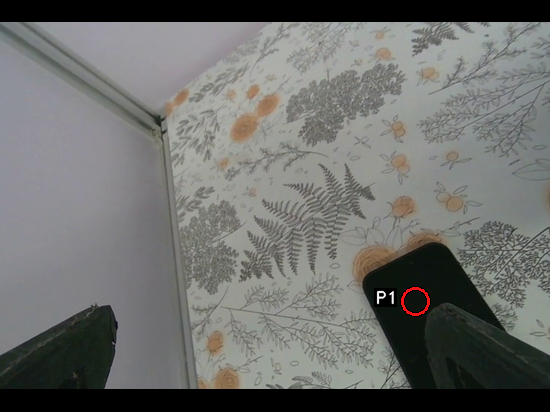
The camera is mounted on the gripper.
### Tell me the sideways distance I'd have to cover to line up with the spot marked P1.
108 mm right.

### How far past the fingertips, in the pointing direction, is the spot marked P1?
119 mm.

